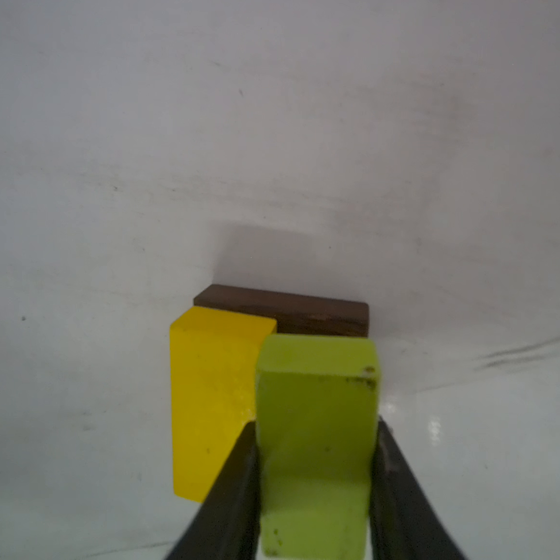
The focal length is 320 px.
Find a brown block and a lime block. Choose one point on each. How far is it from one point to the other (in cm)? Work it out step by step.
Brown block: pixel (301, 309), depth ≈ 10.8 cm
Lime block: pixel (316, 381), depth ≈ 7.4 cm
Offset in the image plane ≈ 1.1 cm
Depth offset = 10.8 - 7.4 = 3.4 cm
Straight-line distance = √(offset in the image plane² + depth offset²) = √(1.1² + 3.4²) = 3.6 cm
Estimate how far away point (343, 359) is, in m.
0.078
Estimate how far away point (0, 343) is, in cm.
14.8
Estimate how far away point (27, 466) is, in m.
0.165
